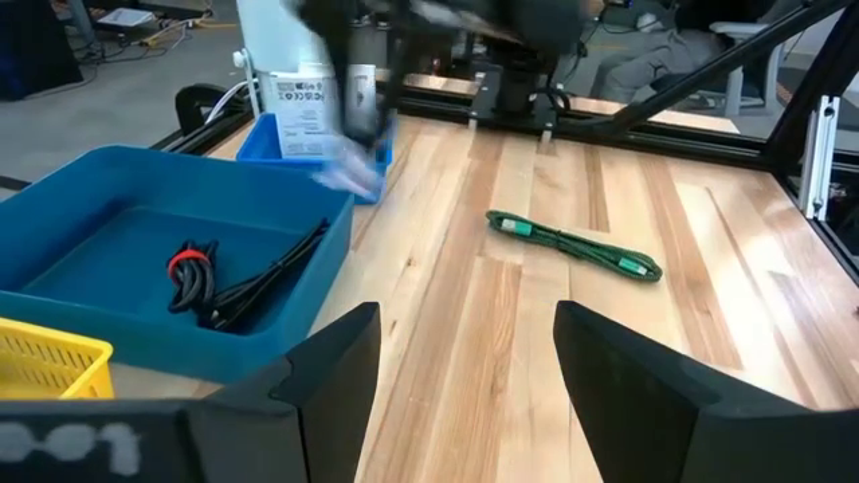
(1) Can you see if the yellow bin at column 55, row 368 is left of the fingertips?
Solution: Yes
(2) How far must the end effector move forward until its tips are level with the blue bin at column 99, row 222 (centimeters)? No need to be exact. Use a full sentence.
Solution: Depth-wise, along the approach, the blue bin at column 99, row 222 lies in front of the fingers by 29 centimeters.
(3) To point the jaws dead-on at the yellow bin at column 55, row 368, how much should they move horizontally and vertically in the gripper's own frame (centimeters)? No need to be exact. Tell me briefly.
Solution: The gripper should go 24 centimeters left and 11 centimeters down.
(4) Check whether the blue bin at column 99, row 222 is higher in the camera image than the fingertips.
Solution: Yes.
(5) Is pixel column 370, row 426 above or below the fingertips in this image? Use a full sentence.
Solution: In the image, pixel column 370, row 426 is below the fingertips.
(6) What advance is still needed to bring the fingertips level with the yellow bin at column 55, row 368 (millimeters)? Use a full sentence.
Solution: Along the tool axis, the yellow bin at column 55, row 368 sits beyond the tool tip by 126 millimeters.
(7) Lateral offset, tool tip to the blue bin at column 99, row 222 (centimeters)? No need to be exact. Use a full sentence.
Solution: The arm's lateral step to align the jaws with the blue bin at column 99, row 222 is 33 centimeters left.
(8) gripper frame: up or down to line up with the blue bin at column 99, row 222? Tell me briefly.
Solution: It's down in the gripper's frame.
